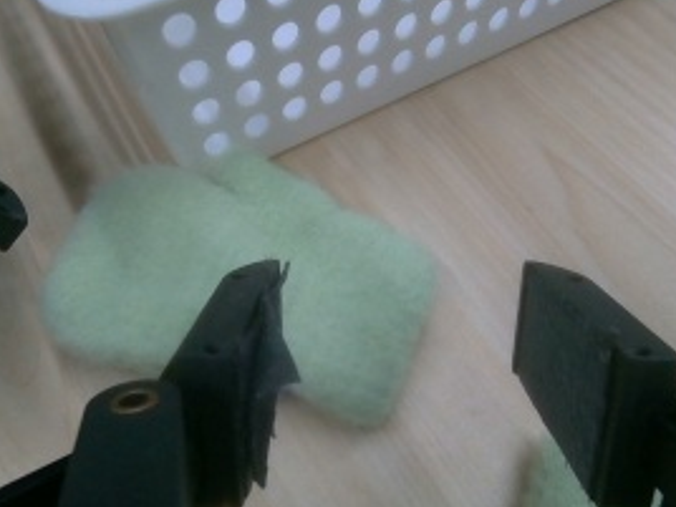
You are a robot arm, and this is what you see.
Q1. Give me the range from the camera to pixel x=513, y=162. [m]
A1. approx. 0.208 m

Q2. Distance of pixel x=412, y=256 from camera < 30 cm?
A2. yes

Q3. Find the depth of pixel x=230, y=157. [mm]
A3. approx. 198 mm

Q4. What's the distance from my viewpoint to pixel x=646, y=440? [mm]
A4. approx. 69 mm

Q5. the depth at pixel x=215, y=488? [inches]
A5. approx. 2.8 in

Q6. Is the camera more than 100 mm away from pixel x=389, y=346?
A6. yes

